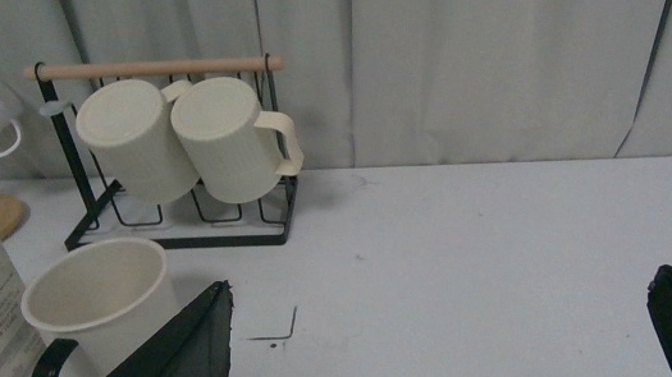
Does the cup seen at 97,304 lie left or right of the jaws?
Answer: Left.
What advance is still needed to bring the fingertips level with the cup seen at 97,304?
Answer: 220 mm.
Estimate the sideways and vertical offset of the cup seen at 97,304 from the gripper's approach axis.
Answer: 233 mm to the left / 227 mm down.
